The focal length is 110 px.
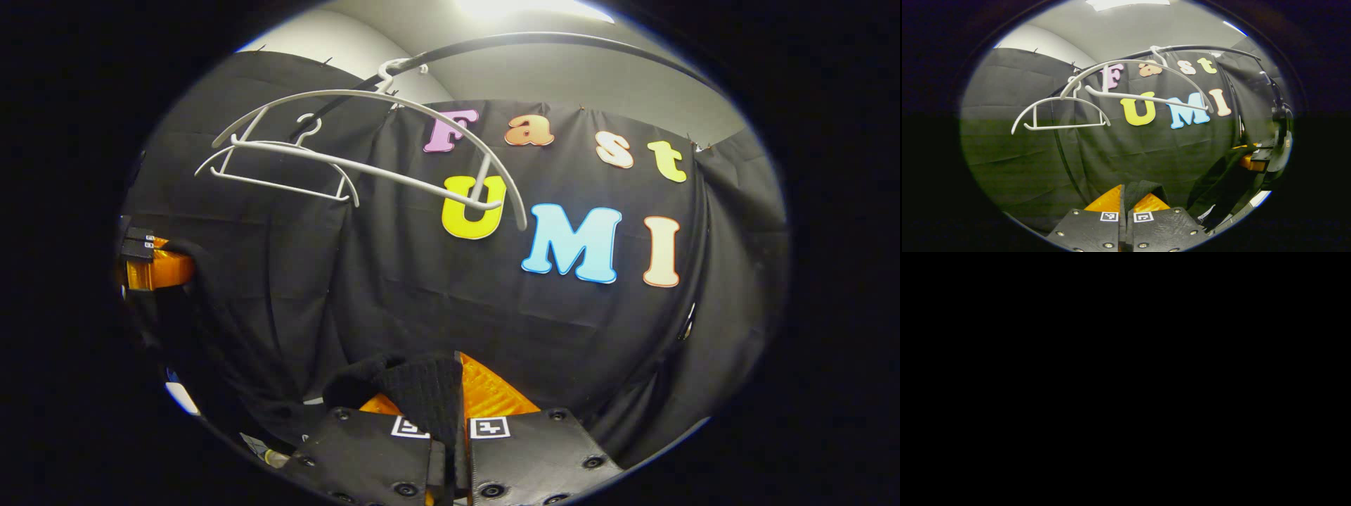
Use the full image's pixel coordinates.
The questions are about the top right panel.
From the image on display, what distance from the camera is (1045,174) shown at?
0.61 meters

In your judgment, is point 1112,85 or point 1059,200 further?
point 1112,85

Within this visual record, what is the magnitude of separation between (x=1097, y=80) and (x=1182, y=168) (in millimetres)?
1241

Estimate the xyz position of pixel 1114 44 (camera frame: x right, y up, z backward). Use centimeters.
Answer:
(-25.1, 216.3, -185.9)

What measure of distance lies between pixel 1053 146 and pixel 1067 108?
457 millimetres

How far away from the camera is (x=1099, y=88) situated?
1.05m

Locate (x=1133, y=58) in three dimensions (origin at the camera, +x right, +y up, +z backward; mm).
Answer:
(20, 215, -249)

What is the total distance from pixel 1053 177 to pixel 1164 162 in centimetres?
92.1

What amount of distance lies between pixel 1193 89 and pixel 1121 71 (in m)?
0.76

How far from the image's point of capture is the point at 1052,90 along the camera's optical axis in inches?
32.87

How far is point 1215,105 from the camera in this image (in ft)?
2.30

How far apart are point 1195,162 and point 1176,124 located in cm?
40.0

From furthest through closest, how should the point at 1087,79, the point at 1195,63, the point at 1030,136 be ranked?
the point at 1087,79 > the point at 1195,63 > the point at 1030,136

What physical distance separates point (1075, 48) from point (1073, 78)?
8.071ft

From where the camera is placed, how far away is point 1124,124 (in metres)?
0.99

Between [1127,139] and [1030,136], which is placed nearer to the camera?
[1030,136]

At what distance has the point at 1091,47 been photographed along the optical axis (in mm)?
1915

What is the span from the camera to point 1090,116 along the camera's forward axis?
1037 mm

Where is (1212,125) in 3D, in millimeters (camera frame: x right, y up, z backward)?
(699, 29, -712)

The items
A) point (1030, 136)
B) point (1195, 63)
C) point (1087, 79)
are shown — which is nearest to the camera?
point (1030, 136)

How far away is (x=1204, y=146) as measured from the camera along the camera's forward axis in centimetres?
73.1

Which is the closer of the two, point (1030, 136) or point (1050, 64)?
point (1030, 136)

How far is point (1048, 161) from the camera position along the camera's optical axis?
2.261ft
